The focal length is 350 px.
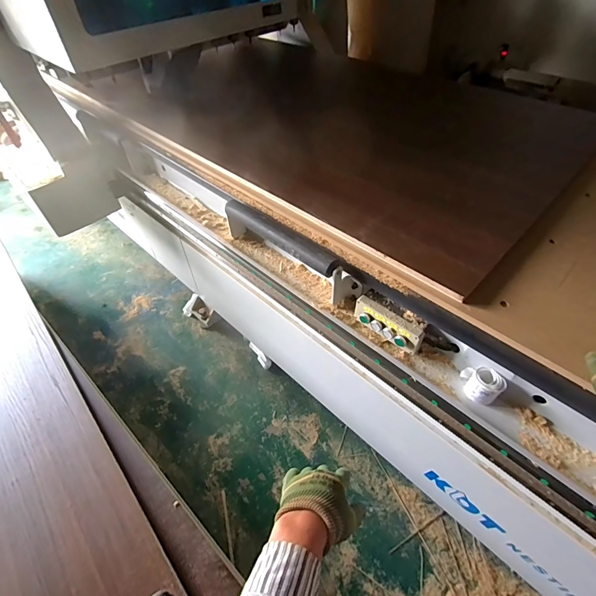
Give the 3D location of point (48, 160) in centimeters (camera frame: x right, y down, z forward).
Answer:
(-110.5, -60.7, 156.3)

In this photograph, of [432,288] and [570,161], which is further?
[570,161]

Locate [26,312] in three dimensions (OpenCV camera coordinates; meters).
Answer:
(-1.072, 0.057, 1.395)

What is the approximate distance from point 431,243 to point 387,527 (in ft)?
3.442

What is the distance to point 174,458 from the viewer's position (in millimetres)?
1479

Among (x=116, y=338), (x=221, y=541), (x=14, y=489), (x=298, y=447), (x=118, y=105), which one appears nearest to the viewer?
(x=14, y=489)

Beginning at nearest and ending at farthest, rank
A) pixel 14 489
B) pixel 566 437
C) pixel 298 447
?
pixel 566 437 < pixel 14 489 < pixel 298 447

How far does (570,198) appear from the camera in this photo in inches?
39.81

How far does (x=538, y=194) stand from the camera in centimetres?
102.1

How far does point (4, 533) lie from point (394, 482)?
1225 mm

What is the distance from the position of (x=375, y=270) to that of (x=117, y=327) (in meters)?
1.636

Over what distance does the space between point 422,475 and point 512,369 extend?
0.619m

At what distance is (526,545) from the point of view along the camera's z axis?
0.949 m

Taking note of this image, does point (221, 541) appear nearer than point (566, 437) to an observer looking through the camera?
No

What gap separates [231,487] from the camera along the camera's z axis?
139.0cm

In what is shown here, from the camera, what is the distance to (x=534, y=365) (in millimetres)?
667

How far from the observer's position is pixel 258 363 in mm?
1772

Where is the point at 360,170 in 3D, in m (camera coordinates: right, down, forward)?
(0.197, -0.404, 1.121)

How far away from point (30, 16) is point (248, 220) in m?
1.001

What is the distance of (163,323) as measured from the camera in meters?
1.977

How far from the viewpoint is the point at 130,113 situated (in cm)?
167.3

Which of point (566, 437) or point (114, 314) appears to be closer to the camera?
point (566, 437)

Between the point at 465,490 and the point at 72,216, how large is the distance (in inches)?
75.41
